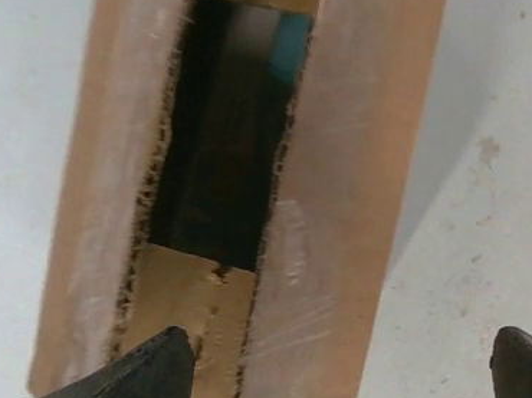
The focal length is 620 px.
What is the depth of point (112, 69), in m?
0.156
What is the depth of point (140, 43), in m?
0.150
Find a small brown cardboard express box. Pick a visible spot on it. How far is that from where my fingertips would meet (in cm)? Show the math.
Where the fingertips would meet: pixel (339, 342), depth ≈ 14.9 cm
Small brown cardboard express box: pixel (276, 318), depth ≈ 14.9 cm
Ahead = object depth - fingertip depth = 14.9 - 14.9 = 0.0 cm
Right of the fingertips ≈ -1.5 cm
Down from the fingertips ≈ -0.6 cm
Distance = sqrt(ahead^2 + right^2 + down^2) = sqrt(0.0^2 + (-1.5)^2 + (-0.6)^2) = 1.6 cm
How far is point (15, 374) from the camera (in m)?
0.311
